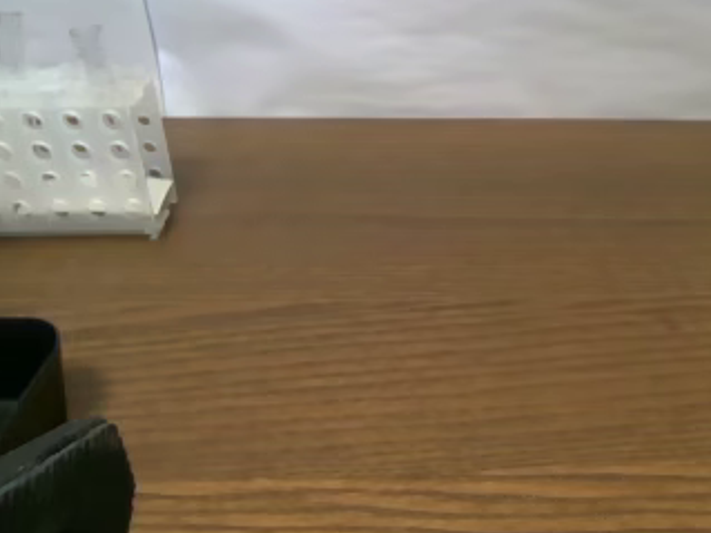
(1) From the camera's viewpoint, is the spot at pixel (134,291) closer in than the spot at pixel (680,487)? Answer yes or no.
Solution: no
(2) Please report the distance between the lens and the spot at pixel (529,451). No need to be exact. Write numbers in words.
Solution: thirty-one centimetres
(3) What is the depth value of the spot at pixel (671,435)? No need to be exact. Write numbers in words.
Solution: thirty-one centimetres
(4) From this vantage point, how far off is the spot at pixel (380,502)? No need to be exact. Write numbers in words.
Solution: thirty centimetres
